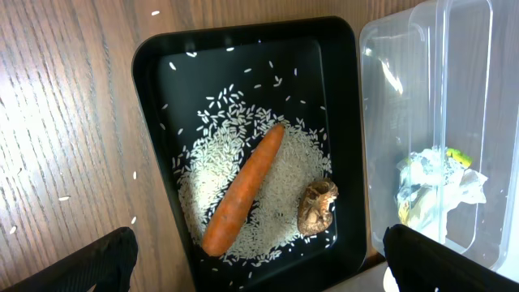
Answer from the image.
Pointing the fingers straight at the black tray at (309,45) calls for a shift of 4.7 centimeters right and 4.8 centimeters up.
With respect to the gripper tips, the lateral displacement of the carrot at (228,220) is 2.9 centimeters left.
Projected onto the approach axis, the distance from the fingertips to the carrot comes to 11.1 centimeters.
The forward distance from the fingertips along the approach axis to the black tray is 20.5 centimeters.
